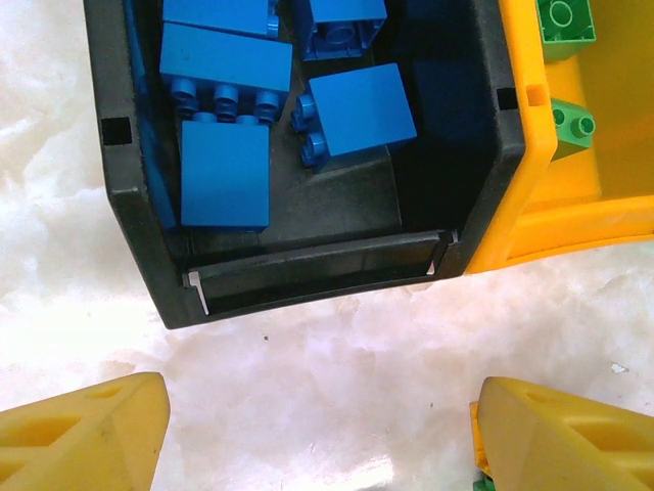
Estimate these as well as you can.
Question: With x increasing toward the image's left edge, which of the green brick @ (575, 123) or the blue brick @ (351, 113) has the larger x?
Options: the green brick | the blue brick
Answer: the blue brick

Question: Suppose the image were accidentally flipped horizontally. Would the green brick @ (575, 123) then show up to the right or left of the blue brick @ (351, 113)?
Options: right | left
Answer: left

